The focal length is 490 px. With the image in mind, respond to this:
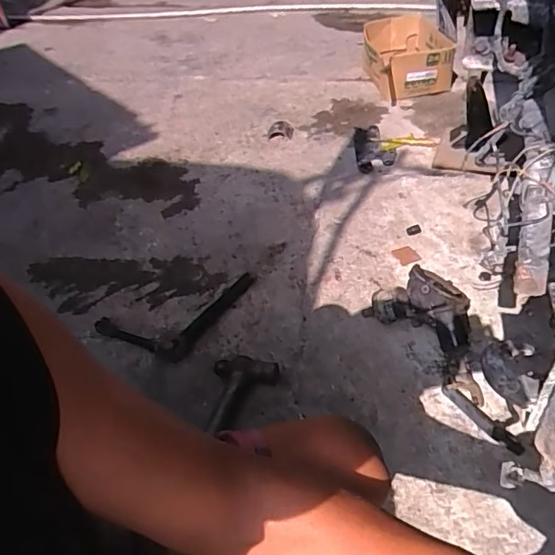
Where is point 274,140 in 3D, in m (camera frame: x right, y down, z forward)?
(-0.009, -0.428, 1.536)

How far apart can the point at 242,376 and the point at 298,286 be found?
27.2cm

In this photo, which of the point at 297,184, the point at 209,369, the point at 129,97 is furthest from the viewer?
the point at 129,97

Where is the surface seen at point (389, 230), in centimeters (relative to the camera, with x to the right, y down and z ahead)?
(26.0, -11.0, 113.7)

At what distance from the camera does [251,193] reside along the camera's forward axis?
4.371 feet

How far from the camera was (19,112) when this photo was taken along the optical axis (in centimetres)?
180.3

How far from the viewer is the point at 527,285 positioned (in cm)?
57.9

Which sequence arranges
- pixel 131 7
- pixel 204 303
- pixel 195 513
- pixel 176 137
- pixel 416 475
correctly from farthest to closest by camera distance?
pixel 131 7
pixel 176 137
pixel 204 303
pixel 416 475
pixel 195 513

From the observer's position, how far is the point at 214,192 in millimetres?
1348

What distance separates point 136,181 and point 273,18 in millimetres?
1600

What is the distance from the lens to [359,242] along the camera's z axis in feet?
3.61

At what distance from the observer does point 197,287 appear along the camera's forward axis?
1103mm

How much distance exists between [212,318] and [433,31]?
1439 millimetres

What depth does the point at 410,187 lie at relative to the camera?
124.7 centimetres

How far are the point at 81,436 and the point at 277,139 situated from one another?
138.3cm

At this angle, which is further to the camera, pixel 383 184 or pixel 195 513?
pixel 383 184

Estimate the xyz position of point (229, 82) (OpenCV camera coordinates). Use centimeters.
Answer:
(-18.2, -74.3, 187.5)

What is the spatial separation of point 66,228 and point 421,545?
1176mm

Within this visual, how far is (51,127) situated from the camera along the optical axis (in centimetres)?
171.6

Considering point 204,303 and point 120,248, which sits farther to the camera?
point 120,248

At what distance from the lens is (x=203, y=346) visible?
3.171ft

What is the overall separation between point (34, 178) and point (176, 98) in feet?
1.93

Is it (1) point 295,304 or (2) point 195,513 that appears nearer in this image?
(2) point 195,513
